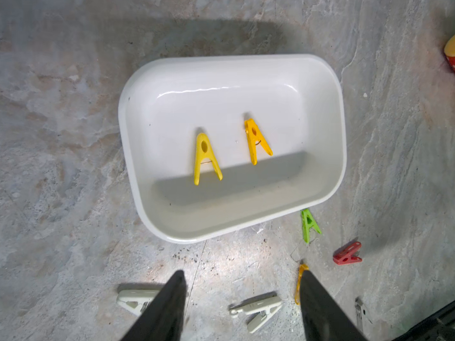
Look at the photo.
Figure out the length of the white storage box at (235, 67). I need it in inches.

Around 9.8 inches

Distance of the white storage box at (235, 67) from the lens, in inches?

Around 9.1 inches

